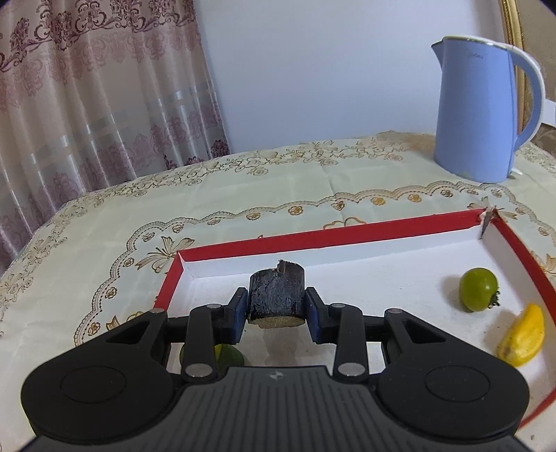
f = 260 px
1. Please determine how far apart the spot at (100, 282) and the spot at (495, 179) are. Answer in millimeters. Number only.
585
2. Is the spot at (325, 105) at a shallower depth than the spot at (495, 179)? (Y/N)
N
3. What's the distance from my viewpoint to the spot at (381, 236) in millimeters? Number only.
216
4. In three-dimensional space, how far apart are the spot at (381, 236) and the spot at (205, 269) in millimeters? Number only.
163
